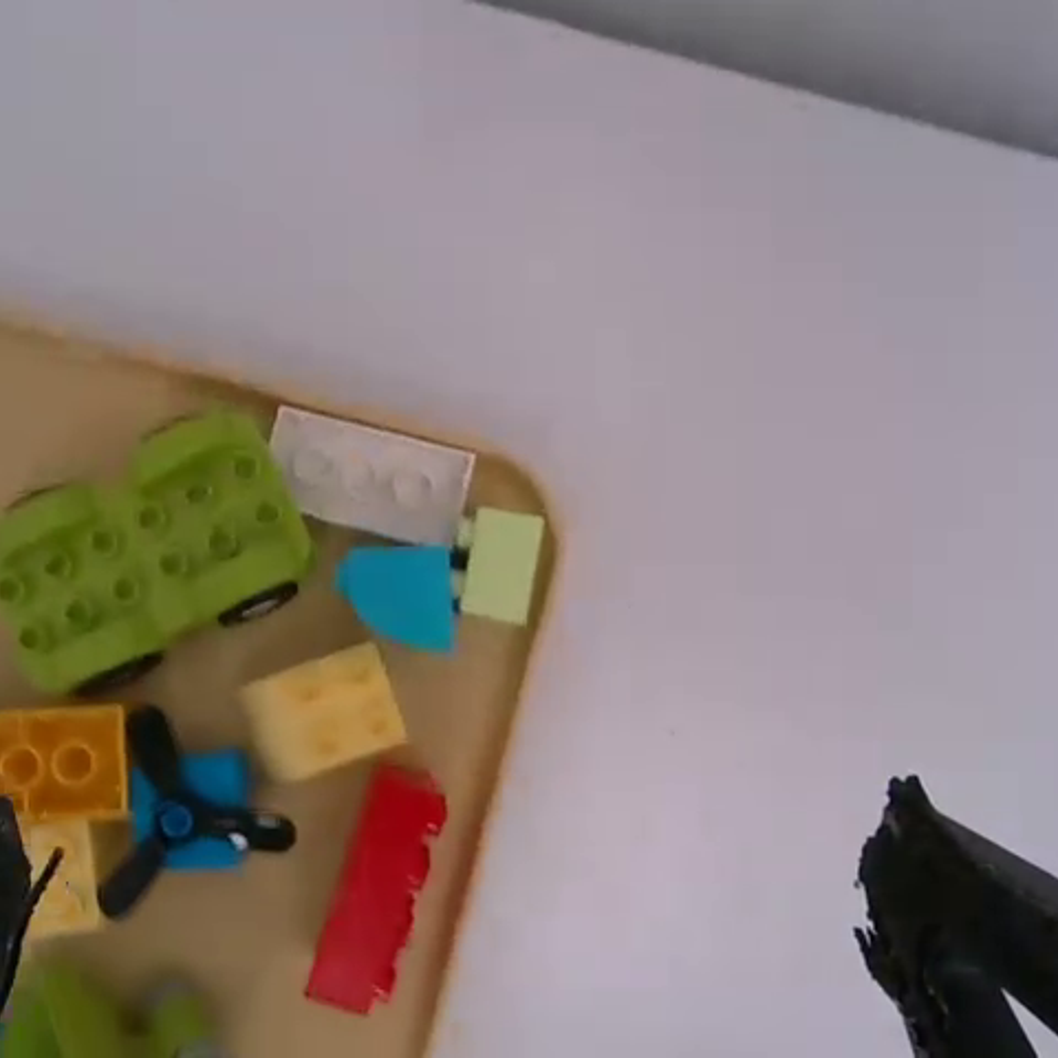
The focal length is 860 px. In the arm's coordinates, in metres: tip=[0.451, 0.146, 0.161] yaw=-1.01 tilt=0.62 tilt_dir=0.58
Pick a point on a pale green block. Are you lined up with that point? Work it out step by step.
Pale green block: pixel (499, 585)
Where the gripper would land, going straight down: (453, 739)
Error right in the picture ≈ 0.015 m
Error up in the picture ≈ 0.046 m
Picture right, in the arm's axes = (cos(yaw), sin(yaw)) = (cos(-1.01), sin(-1.01)) = (0.532, -0.847)
Picture up, in the arm's axes = (-sin(yaw), cos(yaw)) = (0.847, 0.532)
Move = error right × picture right + error up × picture up = 0.015 × (0.532, -0.847) + 0.046 × (0.847, 0.532) = (0.047, 0.012) m
New position = tip + move = (0.451, 0.146) + (0.047, 0.012) = (0.498, 0.158) m
Length of the move = √(0.047² + 0.012²) = 0.049 m
Lined up (within 0.02 m)? 0.049 ≥ 0.02, so no
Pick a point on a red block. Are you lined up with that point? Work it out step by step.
Red block: pixel (406, 810)
Where the gripper would land, going straight down: (453, 739)
Error right in the picture ≈ -0.013 m
Error up in the picture ≈ -0.019 m
Picture right, in the arm's axes = (cos(yaw), sin(yaw)) = (cos(-1.01), sin(-1.01)) = (0.532, -0.847)
Picture up, in the arm's axes = (-sin(yaw), cos(yaw)) = (0.847, 0.532)
Move = error right × picture right + error up × picture up = -0.013 × (0.532, -0.847) + (-0.019) × (0.847, 0.532) = (-0.023, 0.001) m
New position = tip + move = (0.451, 0.146) + (-0.023, 0.001) = (0.428, 0.147) m
Length of the move = √((-0.023)² + 0.001²) = 0.023 m
Lined up (within 0.02 m)? 0.023 ≥ 0.02, so no
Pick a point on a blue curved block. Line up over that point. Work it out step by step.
Blue curved block: pixel (397, 589)
Where the gripper would land, going straight down: (453, 739)
Error right in the picture ≈ -0.015 m
Error up in the picture ≈ 0.045 m
Picture right, in the arm's axes = (cos(yaw), sin(yaw)) = (cos(-1.01), sin(-1.01)) = (0.532, -0.847)
Picture up, in the arm's axes = (-sin(yaw), cos(yaw)) = (0.847, 0.532)
Move = error right × picture right + error up × picture up = -0.015 × (0.532, -0.847) + 0.045 × (0.847, 0.532) = (0.030, 0.037) m
New position = tip + move = (0.451, 0.146) + (0.030, 0.037) = (0.481, 0.183) m
Length of the move = √(0.030² + 0.037²) = 0.048 m
Lined up to begin with (within 0.02 m)? 0.048 ≥ 0.02, so no
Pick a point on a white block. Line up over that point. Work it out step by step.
White block: pixel (397, 486)
Where the gripper would land, going straight down: (453, 739)
Error right in the picture ≈ -0.016 m
Error up in the picture ≈ 0.080 m
Picture right, in the arm's axes = (cos(yaw), sin(yaw)) = (cos(-1.01), sin(-1.01)) = (0.532, -0.847)
Picture up, in the arm's axes = (-sin(yaw), cos(yaw)) = (0.847, 0.532)
Move = error right × picture right + error up × picture up = -0.016 × (0.532, -0.847) + 0.080 × (0.847, 0.532) = (0.059, 0.056) m
New position = tip + move = (0.451, 0.146) + (0.059, 0.056) = (0.510, 0.202) m
Length of the move = √(0.059² + 0.056²) = 0.081 m
Lined up to begin with (within 0.02 m)? 0.081 ≥ 0.02, so no
